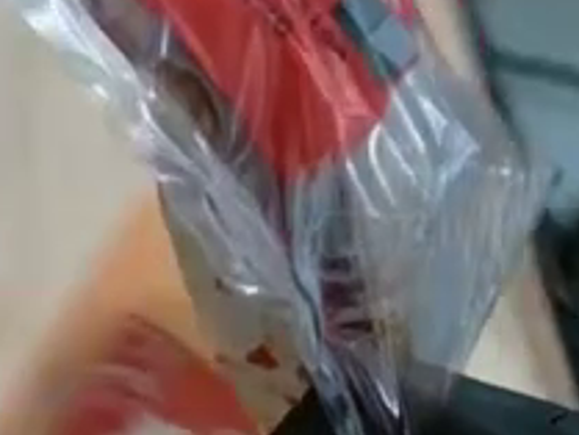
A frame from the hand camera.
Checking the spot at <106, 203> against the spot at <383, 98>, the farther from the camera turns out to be the spot at <106, 203>.
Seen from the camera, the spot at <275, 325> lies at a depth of 3.7 inches.
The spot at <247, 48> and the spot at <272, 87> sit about 0.2 inches from each other.
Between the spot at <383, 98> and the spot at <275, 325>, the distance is 1.1 inches.
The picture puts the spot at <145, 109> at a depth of 3.8 inches.
